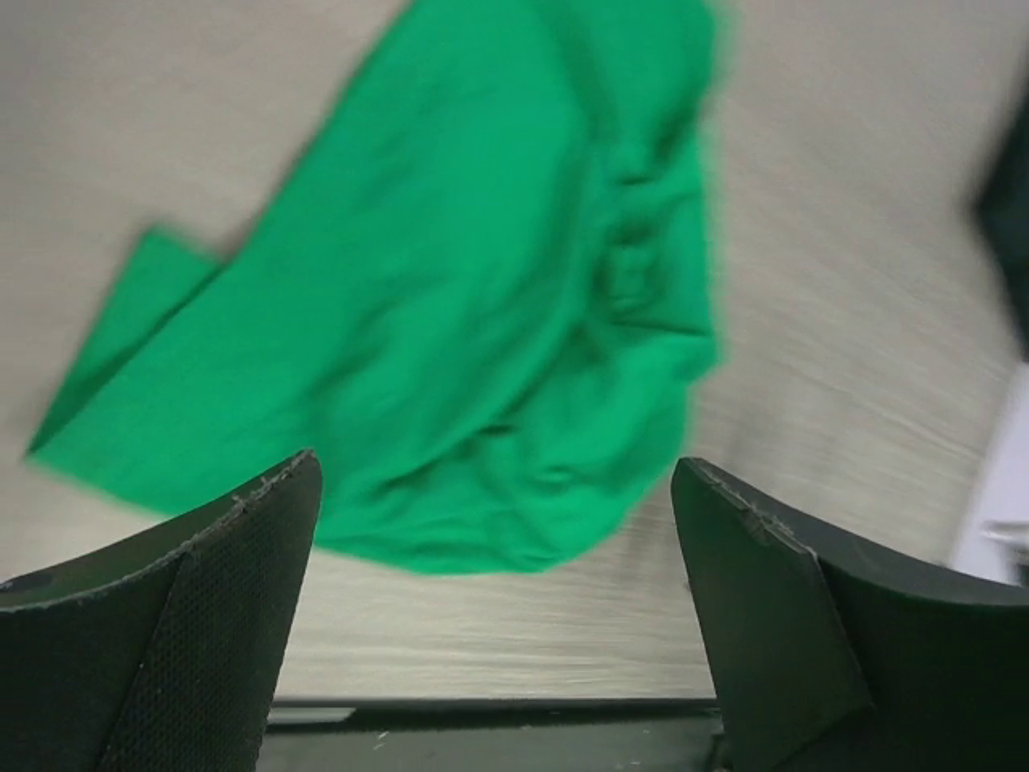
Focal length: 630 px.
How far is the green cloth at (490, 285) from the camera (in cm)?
32.8
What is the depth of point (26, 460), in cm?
25.2
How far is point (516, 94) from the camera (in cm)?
32.9
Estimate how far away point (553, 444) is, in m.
0.345
